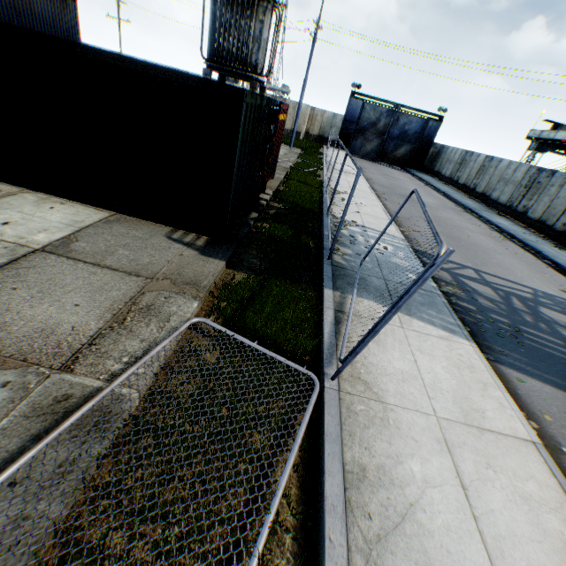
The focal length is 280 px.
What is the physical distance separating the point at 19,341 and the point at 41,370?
1.82 feet

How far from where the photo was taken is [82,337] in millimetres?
3500

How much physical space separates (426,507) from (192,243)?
18.6 feet

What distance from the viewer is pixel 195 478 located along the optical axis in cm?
250

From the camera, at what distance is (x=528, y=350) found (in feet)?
19.8

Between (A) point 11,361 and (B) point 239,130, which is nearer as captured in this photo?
(A) point 11,361

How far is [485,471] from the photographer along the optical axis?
3238mm

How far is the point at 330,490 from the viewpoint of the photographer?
106 inches

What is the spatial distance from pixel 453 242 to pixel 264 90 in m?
11.6

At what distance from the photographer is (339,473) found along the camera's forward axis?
2.85 meters

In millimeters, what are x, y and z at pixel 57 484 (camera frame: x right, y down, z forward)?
(-1820, 1620, 2279)

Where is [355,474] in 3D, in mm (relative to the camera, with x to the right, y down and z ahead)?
(743, 1949, 2881)

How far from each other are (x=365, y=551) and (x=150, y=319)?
11.5 feet

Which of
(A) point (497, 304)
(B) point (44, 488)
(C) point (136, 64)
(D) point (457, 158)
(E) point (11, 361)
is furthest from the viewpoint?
(D) point (457, 158)

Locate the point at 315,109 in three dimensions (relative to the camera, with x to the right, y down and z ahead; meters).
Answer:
(3.85, -20.72, 33.75)

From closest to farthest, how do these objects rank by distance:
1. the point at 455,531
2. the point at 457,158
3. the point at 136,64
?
the point at 455,531 → the point at 136,64 → the point at 457,158

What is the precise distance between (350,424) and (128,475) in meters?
2.31

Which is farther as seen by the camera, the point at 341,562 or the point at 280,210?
the point at 280,210

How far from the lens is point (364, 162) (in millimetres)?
31266

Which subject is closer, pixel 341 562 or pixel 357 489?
pixel 341 562

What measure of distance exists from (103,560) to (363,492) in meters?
2.21

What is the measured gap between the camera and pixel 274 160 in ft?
39.1

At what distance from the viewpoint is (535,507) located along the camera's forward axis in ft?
9.93
